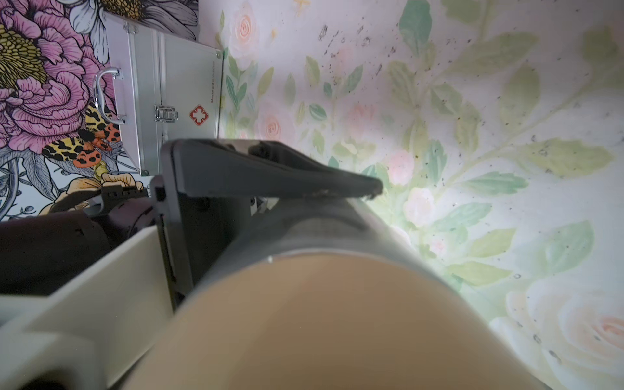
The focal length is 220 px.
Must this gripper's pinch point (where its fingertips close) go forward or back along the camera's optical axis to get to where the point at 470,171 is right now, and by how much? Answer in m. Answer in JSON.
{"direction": "forward", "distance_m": 0.126}

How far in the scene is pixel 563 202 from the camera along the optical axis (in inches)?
7.30

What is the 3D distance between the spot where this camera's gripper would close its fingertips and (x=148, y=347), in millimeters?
73

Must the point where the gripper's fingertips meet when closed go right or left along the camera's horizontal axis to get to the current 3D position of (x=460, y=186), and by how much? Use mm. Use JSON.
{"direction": "right", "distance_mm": 162}

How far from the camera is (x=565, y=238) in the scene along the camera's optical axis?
0.189 meters

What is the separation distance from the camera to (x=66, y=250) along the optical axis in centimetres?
12.2

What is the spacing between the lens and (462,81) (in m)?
0.211

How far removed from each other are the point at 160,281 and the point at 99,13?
1.932ft

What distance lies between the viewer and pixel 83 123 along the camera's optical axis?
0.473 metres

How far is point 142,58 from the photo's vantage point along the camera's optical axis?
1.175 feet

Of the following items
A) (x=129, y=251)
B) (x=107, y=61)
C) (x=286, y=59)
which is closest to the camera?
(x=129, y=251)

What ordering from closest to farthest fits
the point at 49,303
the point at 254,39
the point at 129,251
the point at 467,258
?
1. the point at 49,303
2. the point at 129,251
3. the point at 467,258
4. the point at 254,39

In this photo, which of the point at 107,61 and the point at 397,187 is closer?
the point at 397,187

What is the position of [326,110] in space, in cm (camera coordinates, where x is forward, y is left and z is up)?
(31.2, -2.8, 12.5)

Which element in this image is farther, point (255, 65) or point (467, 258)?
point (255, 65)

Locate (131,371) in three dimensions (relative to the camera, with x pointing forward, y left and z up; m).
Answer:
(0.088, 0.071, -0.063)

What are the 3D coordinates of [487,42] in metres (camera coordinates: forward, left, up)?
(0.195, -0.162, 0.135)

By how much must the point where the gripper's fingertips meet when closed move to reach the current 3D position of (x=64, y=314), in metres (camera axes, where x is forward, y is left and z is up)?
(-0.029, 0.074, 0.019)

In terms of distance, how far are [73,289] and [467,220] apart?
295mm

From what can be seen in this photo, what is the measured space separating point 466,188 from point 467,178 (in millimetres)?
10

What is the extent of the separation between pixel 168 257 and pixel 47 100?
575 millimetres

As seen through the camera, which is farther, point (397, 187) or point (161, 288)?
point (397, 187)

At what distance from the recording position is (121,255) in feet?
0.298

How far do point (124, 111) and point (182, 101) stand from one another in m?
0.119

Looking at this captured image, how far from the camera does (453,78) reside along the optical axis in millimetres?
215

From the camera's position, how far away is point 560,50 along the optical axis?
6.70 inches

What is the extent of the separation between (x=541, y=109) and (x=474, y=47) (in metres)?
0.076
